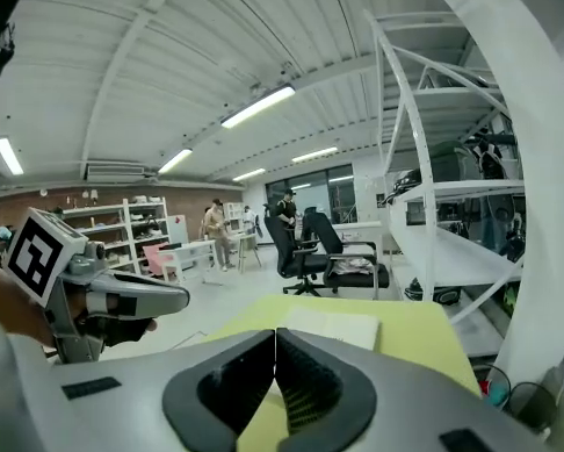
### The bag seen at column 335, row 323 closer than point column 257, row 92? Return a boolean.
True

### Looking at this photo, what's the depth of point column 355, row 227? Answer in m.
2.237 m, roughly.

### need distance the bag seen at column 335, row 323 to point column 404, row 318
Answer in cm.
They're about 18.7 cm apart.

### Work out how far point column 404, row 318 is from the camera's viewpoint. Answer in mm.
Somewhere near 370 mm.

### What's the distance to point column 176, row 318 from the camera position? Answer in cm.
Estimated at 177.8 cm.

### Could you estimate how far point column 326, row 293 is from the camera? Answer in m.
Close to 1.966 m.

